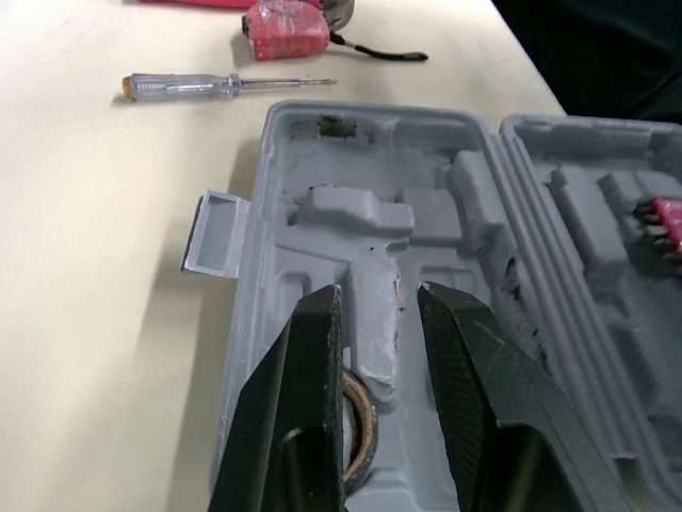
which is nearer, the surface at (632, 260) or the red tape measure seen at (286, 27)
the surface at (632, 260)
